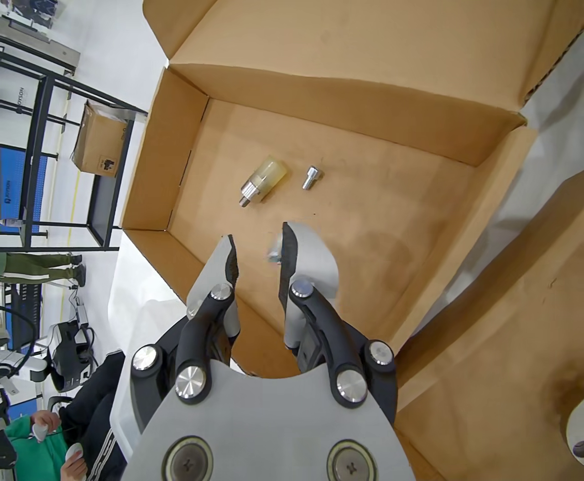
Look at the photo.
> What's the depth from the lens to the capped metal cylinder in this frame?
Approximately 226 mm
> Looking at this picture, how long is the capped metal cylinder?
Approximately 64 mm
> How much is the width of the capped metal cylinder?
Approximately 26 mm
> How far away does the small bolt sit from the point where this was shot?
Approximately 204 mm
